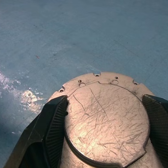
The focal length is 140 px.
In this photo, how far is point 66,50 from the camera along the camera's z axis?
20.3cm

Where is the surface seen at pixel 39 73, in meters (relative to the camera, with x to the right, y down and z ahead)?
(-0.056, -0.014, 0.179)

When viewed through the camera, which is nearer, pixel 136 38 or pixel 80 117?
pixel 80 117

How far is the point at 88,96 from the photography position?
10.1 centimetres

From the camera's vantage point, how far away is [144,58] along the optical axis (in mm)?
182

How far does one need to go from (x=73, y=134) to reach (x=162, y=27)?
0.228 meters

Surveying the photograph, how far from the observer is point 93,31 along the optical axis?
227 mm

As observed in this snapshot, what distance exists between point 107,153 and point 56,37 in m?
0.198

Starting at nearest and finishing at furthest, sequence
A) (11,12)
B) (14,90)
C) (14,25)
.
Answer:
1. (14,90)
2. (14,25)
3. (11,12)

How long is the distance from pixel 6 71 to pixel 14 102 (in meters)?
0.056

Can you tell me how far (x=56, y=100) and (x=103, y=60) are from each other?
108 mm

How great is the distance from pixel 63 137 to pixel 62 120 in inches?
0.42

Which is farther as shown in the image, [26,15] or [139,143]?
[26,15]

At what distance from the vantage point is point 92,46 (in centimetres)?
20.5

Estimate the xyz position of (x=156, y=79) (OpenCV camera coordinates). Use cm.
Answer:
(8.4, -0.5, 15.7)

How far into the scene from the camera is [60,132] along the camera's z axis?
84mm

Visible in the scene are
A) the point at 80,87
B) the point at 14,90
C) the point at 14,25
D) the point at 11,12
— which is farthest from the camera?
the point at 11,12

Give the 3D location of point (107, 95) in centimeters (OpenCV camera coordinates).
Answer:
(1.7, 0.8, 9.9)

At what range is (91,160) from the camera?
0.243ft

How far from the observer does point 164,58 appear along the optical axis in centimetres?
17.8

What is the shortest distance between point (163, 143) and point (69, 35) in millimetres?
201

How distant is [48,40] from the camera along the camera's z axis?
0.223 metres

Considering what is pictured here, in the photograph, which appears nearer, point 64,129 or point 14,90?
point 64,129
